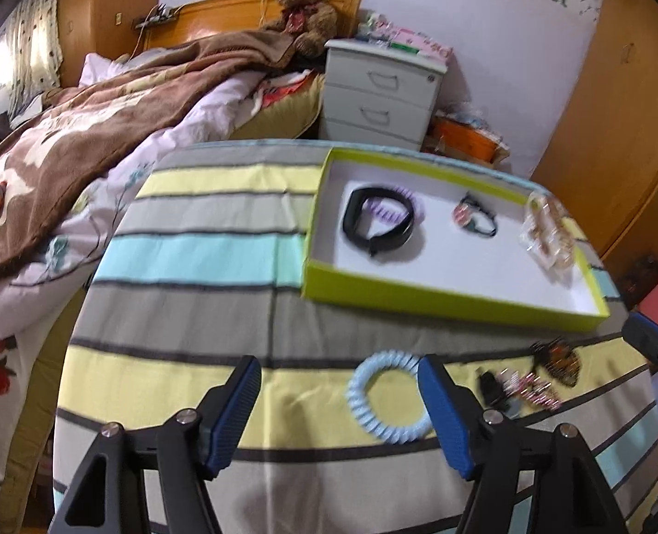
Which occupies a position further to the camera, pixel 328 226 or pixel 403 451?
pixel 328 226

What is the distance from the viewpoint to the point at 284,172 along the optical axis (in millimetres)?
268

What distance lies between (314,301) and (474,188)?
0.21 metres

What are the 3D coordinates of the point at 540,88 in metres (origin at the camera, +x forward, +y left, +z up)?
(0.839, -0.967, 0.863)

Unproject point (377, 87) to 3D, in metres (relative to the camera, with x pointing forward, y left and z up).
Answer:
(0.799, -0.154, 0.602)

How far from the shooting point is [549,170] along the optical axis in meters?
0.95

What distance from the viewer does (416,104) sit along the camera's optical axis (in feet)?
2.62

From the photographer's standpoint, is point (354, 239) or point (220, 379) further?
point (354, 239)

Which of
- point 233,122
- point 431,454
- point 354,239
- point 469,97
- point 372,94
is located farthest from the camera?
point 469,97

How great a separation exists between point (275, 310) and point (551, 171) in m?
1.36

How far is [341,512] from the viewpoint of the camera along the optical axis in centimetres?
10.0

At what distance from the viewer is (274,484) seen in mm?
106

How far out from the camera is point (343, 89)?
840mm

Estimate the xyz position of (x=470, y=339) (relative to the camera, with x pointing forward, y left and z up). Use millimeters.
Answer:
(172, -97, -48)

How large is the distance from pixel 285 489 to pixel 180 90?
0.86 m

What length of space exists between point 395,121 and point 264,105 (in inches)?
17.55

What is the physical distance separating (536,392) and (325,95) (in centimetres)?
102.3

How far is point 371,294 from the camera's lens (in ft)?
0.54

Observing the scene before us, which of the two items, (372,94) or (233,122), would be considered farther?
(372,94)

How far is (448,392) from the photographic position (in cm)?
8.3

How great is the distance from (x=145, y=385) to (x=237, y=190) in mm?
181

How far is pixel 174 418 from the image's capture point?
68mm

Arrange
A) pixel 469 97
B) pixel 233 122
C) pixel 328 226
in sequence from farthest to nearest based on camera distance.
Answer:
pixel 469 97, pixel 233 122, pixel 328 226
